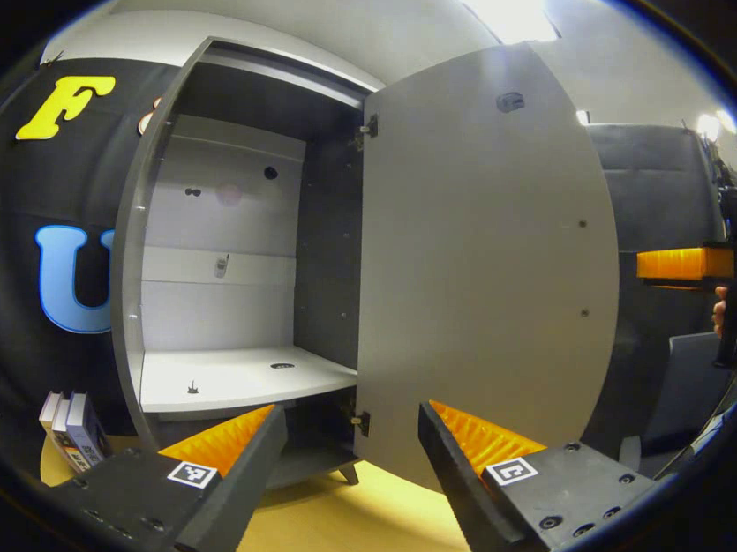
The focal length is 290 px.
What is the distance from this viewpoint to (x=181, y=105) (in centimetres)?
41.3

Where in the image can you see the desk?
[350,526]

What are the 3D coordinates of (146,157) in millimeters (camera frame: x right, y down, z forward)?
(-251, -156, 221)

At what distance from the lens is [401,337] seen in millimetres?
390

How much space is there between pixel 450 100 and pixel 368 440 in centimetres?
63.6

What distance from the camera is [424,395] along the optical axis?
34.8 cm

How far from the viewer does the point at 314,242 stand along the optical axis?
1.944ft

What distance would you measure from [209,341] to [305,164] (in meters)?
0.539

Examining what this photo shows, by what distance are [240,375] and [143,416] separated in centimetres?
19.5

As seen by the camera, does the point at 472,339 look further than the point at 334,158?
No

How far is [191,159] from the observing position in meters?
0.498

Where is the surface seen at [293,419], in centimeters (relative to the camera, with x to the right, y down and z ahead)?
(-16.8, 38.0, 56.2)

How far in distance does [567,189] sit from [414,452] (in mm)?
442

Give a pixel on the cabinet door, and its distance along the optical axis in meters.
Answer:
(484,279), 0.305 meters

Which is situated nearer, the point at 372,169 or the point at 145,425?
the point at 145,425

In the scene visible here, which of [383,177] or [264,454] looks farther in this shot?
[383,177]

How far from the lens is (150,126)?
21.5 cm

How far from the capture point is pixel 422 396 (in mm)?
352

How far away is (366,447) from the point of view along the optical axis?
1.368ft

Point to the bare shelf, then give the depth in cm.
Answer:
(236, 381), 36.7 cm
